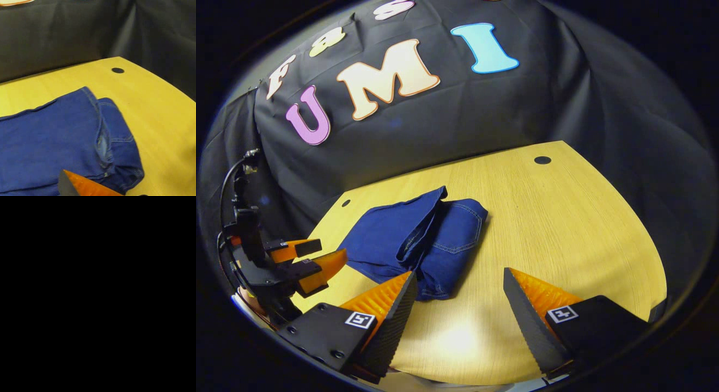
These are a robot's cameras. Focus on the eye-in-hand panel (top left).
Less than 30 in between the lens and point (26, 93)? yes
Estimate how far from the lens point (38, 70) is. around 22.5 in
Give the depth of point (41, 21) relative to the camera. around 18.4 in
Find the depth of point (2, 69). around 18.8 in
